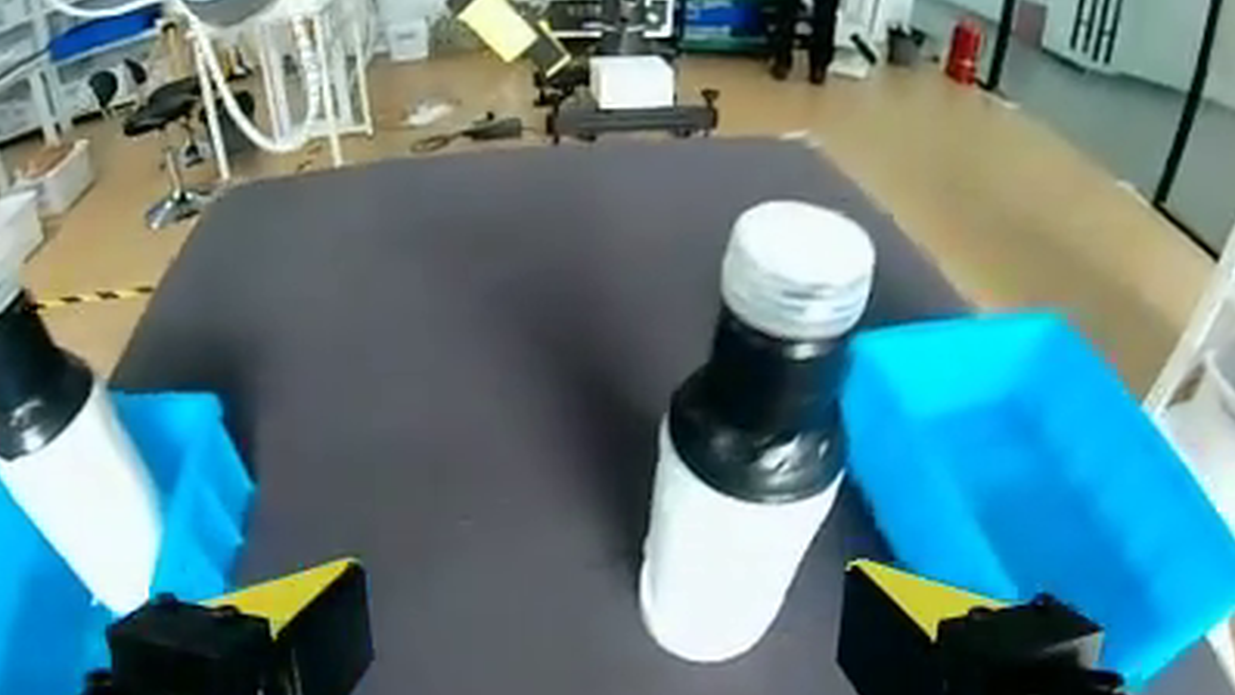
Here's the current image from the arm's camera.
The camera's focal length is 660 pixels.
A gripper closing on the bottle at column 749, row 442 needs an opening of about 5.8 cm.
